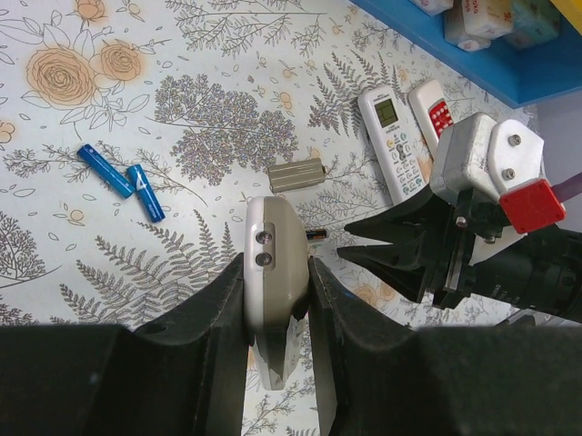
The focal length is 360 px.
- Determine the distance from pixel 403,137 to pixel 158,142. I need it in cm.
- roughly 25.6 centimeters
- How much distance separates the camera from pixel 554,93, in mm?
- roughly 522 millimeters
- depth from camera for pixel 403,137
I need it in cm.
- roughly 38.7 centimeters
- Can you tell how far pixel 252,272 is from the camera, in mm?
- roughly 110 millimeters
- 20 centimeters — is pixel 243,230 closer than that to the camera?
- no
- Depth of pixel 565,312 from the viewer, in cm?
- roughly 21.5 centimeters
